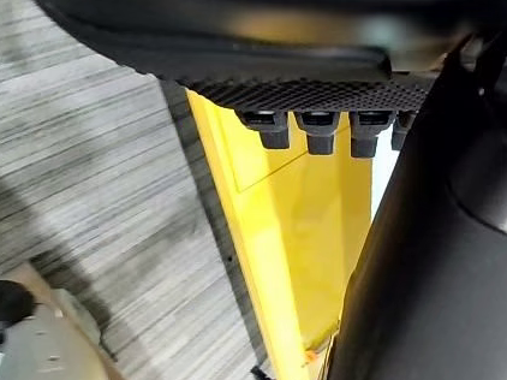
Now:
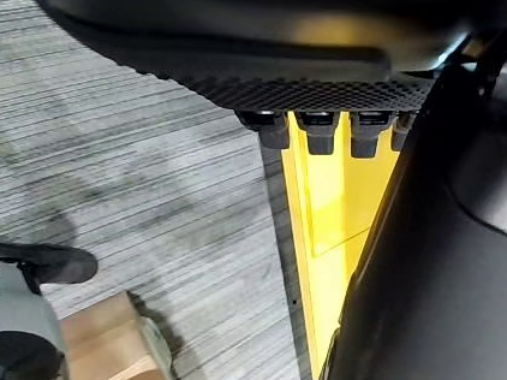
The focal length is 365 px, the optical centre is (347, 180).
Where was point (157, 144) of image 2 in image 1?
[34, 83]
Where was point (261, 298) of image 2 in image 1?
[192, 258]
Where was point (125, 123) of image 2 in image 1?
out of view
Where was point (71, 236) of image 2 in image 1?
out of view
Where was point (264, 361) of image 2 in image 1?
[208, 324]
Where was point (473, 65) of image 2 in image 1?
on the gripper
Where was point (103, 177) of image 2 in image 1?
out of view
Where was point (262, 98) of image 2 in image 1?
on the gripper
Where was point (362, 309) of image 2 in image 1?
on the gripper
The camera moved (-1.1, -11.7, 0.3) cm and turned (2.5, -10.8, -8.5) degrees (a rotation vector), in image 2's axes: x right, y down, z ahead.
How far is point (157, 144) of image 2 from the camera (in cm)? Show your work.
Match in image 1: (34, 83)
Lens distortion: small
With the camera's turn undone = (34, 83) rotated by (-2.5, 10.8, 8.5) degrees = (154, 76)
Disparity in y = 76 − 144 = -68 px
Pixels from centre = 76 − 180 = -104 px
Depth = (focal length × move down − pixels from centre × move ahead) / disparity = (365 × (-11.7) − (-104) × 0.3) / (-68) = (-4270.5 − (-31.2)) / (-68) = -4239.3 / (-68) = 62.3 cm
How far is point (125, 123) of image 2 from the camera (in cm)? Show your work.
Match in image 1: out of view, so can't triangulate
Depth ≈ 59.2 cm
